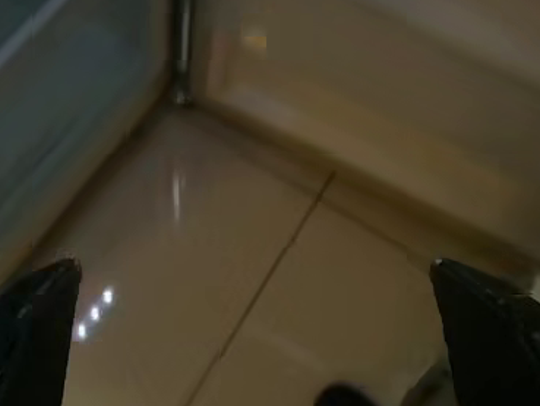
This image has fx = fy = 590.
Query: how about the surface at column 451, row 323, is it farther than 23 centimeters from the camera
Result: No
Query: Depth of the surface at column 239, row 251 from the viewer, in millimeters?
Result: About 761 millimeters
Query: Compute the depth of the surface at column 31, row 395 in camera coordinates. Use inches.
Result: About 3 inches
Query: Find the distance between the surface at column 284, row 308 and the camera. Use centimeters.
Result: About 75 centimeters
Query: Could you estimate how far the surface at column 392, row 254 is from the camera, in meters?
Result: About 0.80 meters
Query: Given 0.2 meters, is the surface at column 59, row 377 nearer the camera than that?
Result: Yes
